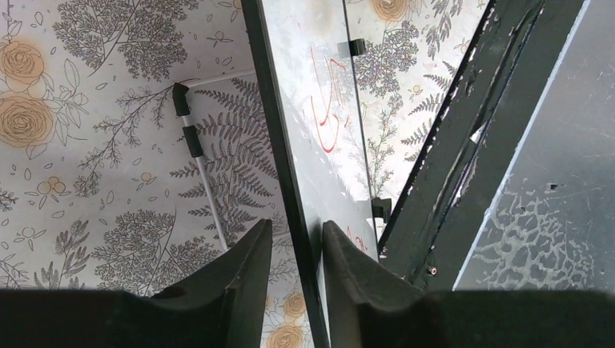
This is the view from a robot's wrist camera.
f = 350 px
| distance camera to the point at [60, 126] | 25 centimetres |
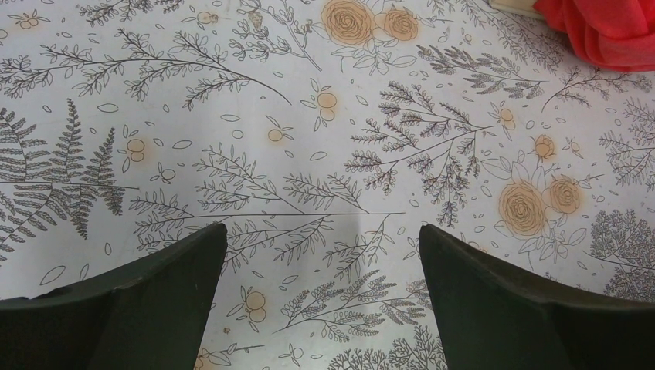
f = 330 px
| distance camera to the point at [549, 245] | 23 centimetres |
